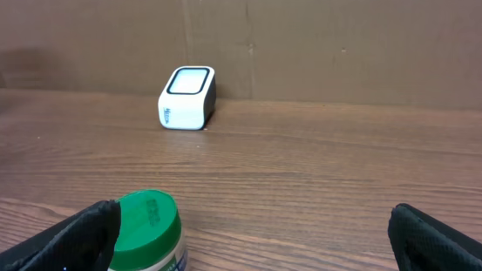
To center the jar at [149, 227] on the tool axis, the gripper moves 8 cm left and 10 cm down.
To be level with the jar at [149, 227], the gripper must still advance 9 cm.
